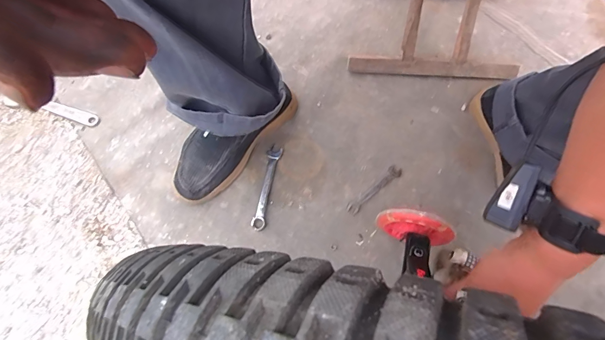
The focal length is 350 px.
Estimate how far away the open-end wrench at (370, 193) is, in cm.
59.1
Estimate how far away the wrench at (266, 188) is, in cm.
58.3
